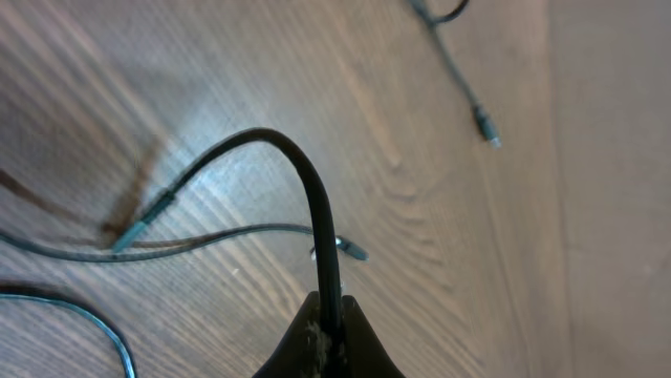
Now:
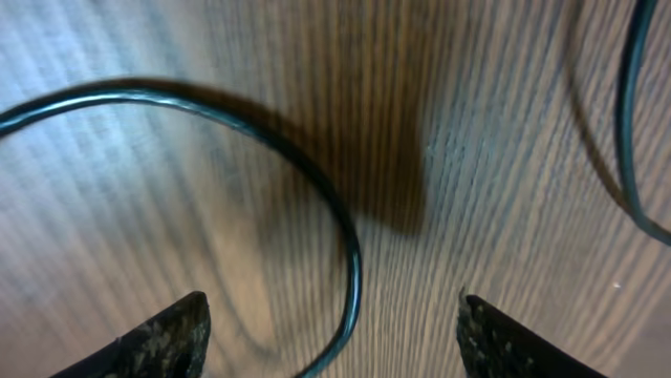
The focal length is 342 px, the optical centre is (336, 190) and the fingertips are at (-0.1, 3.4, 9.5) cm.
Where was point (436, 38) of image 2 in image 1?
out of view
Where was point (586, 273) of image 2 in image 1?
[207, 280]
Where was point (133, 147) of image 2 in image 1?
out of view
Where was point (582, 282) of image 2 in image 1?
[212, 285]
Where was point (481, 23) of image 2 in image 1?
out of view
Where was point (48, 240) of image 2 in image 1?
out of view
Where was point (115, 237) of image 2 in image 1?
out of view
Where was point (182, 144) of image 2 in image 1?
out of view
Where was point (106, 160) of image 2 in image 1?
out of view
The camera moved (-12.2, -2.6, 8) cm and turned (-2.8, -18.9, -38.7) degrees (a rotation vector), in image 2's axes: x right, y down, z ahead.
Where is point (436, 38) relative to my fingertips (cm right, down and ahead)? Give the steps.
Same point in image 1: out of view, so can't triangulate
Estimated depth ≈ 8.4 cm
Right of the camera = (x - centre x) × depth / focal length = (436 - 336) × 8.4 / 342 = 2.5 cm
Down from the camera = (y - centre y) × depth / focal length = (38 - 190) × 8.4 / 342 = -3.7 cm
Offset = (right, down, depth) - fingertips = (2.5, -3.7, 8.4) - (-0.1, 3.4, 9.5) = (2.6, -7.1, -1.1) cm
If I closed now, would that point be between the fingertips? no
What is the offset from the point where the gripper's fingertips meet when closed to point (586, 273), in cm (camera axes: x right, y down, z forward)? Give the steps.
Same point in image 1: (207, 280)
Lens distortion: small
Without the rotation = (207, 280) rotated by (2.8, 18.9, 38.7) degrees = (299, 200)
Shift in x = 299 - 586 = -287 px
Pixels from centre = 299 - 336 = -37 px
Depth = (focal length × move right - pixels from centre × move ahead) / shift = (342 × (-12.2) - (-37) × 8) / (-287) = (-4172.4 - (-296)) / (-287) = -3876.4 / (-287) = 13.5 cm
Right of the camera = (x - centre x) × depth / focal length = (586 - 336) × 13.5 / 342 = 9.9 cm
Down from the camera = (y - centre y) × depth / focal length = (273 - 190) × 13.5 / 342 = 3.3 cm
Offset = (right, down, depth) - fingertips = (9.9, 3.3, 13.5) - (-0.1, 3.4, 9.5) = (10.0, -0.1, 4.0) cm
If I closed now, would that point be between the fingertips? no
